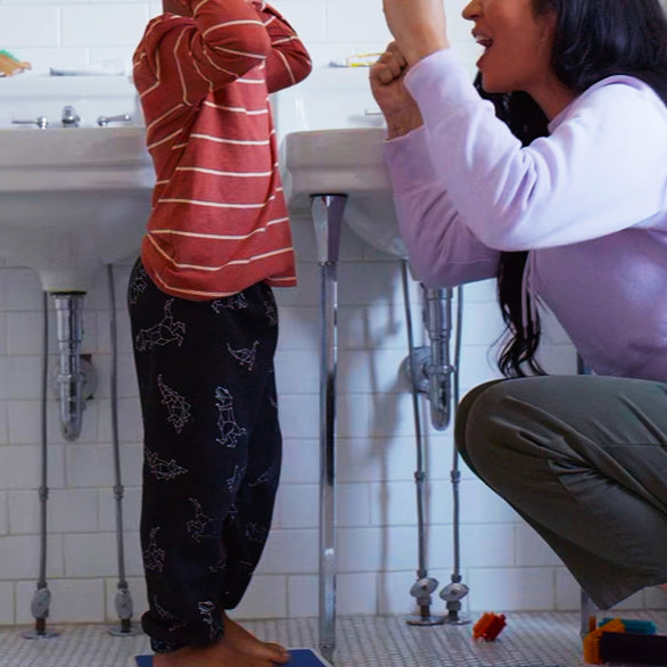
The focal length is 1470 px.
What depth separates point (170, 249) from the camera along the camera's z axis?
213 cm

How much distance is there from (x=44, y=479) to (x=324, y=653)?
67 cm

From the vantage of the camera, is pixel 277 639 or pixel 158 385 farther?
pixel 277 639

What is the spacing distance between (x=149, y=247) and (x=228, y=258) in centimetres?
12

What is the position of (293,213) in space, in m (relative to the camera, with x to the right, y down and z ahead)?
(-0.08, -0.23, 2.77)

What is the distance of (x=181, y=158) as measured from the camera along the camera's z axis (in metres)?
2.16

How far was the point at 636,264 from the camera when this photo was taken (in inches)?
77.8

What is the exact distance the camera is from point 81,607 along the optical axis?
9.30 ft

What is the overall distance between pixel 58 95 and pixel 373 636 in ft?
3.75

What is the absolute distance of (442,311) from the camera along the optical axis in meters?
2.56

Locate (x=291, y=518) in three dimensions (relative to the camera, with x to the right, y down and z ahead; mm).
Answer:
(-78, 350, 2833)

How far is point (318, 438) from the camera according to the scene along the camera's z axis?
2.80 meters

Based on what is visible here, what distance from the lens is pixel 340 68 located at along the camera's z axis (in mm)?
2831

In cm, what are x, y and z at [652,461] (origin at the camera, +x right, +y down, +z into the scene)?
(41, 16, 189)

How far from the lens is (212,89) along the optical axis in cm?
212

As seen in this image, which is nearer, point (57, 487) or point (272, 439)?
point (272, 439)

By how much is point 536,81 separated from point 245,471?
720 millimetres

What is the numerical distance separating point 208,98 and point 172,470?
0.54 m

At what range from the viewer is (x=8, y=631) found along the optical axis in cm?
278

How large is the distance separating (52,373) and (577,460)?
123 cm
